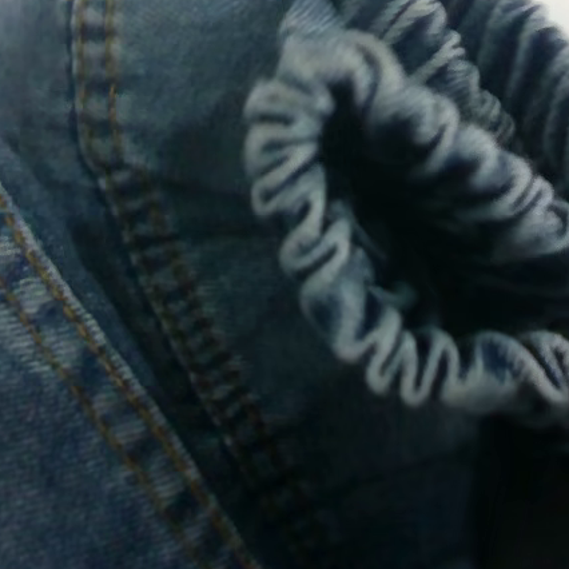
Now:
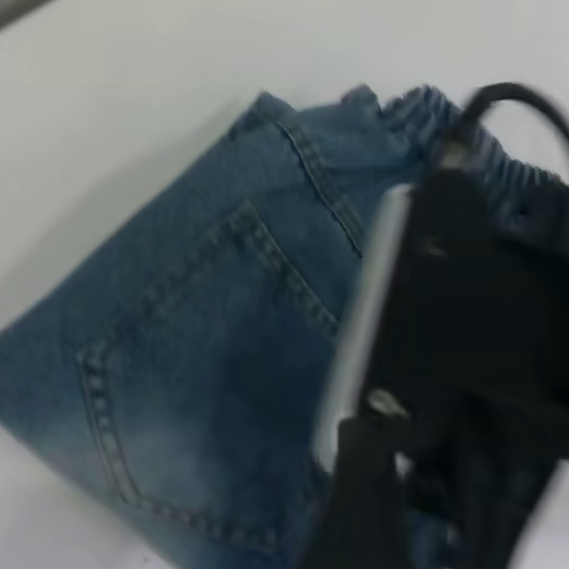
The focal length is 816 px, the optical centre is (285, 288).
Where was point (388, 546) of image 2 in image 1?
on the gripper
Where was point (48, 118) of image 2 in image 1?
out of view
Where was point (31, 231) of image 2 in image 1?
out of view
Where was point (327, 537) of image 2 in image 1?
on the gripper
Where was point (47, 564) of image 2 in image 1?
out of view
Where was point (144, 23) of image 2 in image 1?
out of view
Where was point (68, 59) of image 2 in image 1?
out of view
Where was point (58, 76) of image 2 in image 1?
out of view
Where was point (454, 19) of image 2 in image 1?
out of view
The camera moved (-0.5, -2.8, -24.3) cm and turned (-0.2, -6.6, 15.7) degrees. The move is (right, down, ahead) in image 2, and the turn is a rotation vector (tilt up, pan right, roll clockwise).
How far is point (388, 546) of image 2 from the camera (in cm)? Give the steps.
Same point in image 1: it moves with the camera, so can't triangulate
Depth ≈ 9.0 cm
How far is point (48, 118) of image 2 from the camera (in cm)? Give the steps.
Same point in image 1: out of view, so can't triangulate
Depth ≈ 41.7 cm
